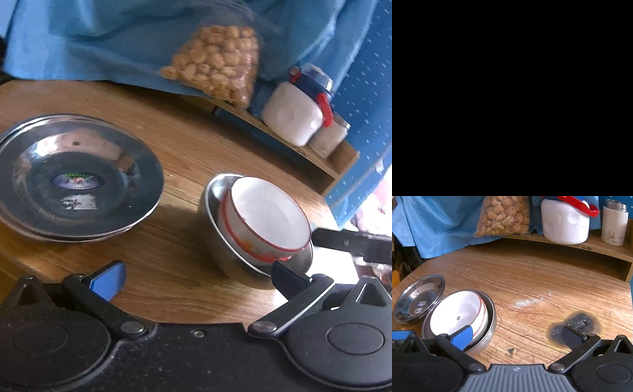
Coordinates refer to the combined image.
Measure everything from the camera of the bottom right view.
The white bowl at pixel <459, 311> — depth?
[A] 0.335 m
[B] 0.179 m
[B]
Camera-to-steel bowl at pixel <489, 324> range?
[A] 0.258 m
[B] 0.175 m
[B]
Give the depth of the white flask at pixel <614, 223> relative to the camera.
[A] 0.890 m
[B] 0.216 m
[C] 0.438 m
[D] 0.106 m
[B]
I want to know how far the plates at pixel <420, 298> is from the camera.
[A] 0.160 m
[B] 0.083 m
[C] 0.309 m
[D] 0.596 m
[C]
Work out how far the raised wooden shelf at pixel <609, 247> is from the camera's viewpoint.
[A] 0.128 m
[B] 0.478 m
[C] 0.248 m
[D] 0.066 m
[C]
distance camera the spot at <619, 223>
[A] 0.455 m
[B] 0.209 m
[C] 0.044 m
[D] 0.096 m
[B]
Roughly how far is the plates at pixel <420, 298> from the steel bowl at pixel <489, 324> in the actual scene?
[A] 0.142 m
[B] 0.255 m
[B]
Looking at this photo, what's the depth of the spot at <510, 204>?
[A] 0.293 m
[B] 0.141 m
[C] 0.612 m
[A]
